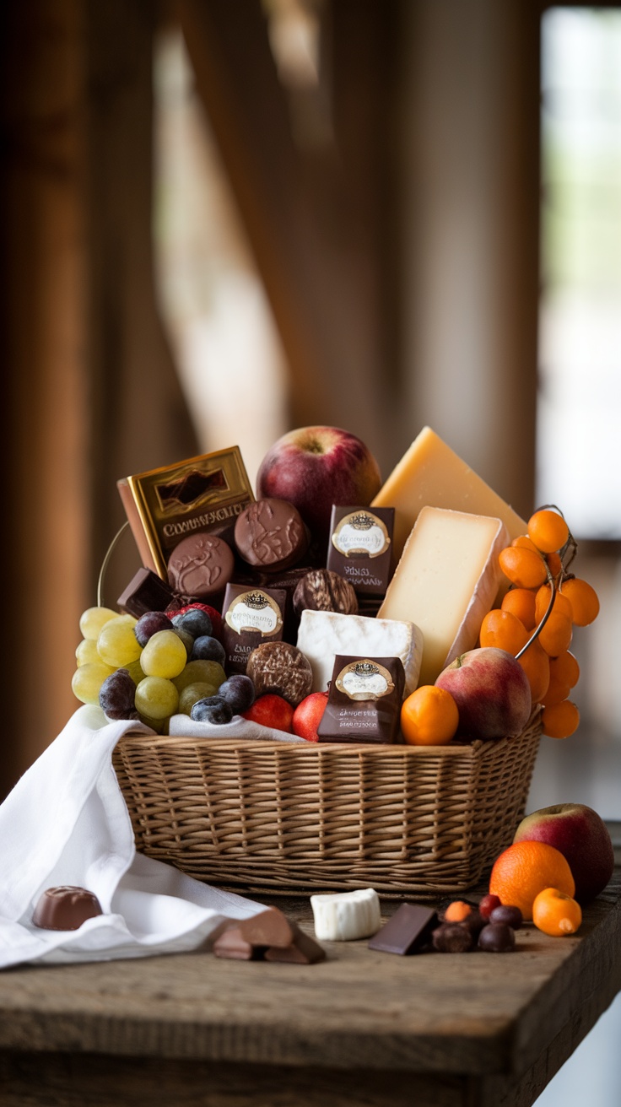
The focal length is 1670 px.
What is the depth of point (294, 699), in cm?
101.2
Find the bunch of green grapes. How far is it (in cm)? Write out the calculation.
Pixel: (155, 666)
Endpoints: (75, 651), (252, 691)
Apparent size = sqrt((252 - 75)**2 + (691 - 651)**2) = 181 px
True size ~ 11.0 cm
Depth = focal length * true size / apparent size = 1670 * 11.0 / 181 = 101.5 cm
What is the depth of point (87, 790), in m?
0.95
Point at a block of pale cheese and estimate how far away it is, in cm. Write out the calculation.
Pixel: (446, 582)
Endpoints: (422, 682), (464, 511)
Apparent size = sqrt((464 - 422)**2 + (682 - 511)**2) = 176 px
True size ~ 11.5 cm
Depth = focal length * true size / apparent size = 1670 * 11.5 / 176 = 109.1 cm
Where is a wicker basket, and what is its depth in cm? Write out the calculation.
Pixel: (326, 809)
Endpoints: (126, 802), (521, 812)
Apparent size = sqrt((521 - 126)**2 + (812 - 802)**2) = 395 px
True size ~ 22.7 cm
Depth = focal length * true size / apparent size = 1670 * 22.7 / 395 = 96.0 cm
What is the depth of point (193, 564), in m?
1.11
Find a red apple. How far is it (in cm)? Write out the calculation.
Pixel: (319, 474)
Endpoints: (258, 472), (380, 475)
Apparent size = sqrt((380 - 258)**2 + (475 - 472)**2) = 122 px
True size ~ 8.6 cm
Depth = focal length * true size / apparent size = 1670 * 8.6 / 122 = 117.7 cm
